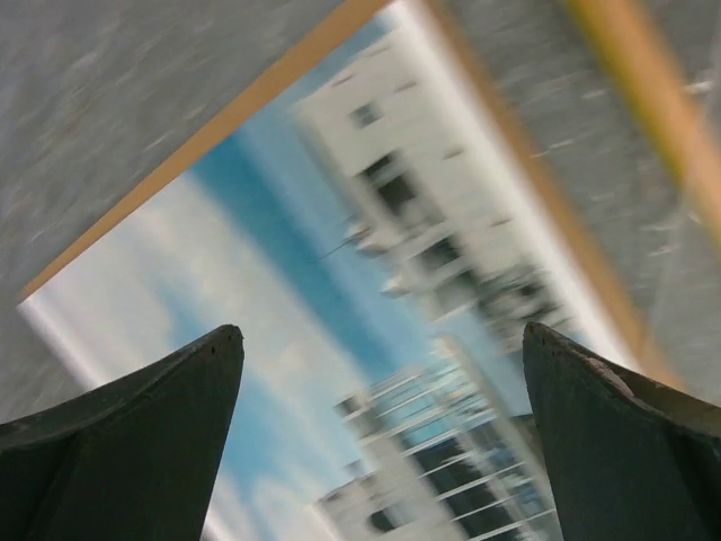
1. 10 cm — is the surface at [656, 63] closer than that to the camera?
no
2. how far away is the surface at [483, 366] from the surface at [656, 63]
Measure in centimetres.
about 16.9 cm
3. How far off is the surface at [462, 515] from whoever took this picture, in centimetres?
about 29.5 cm
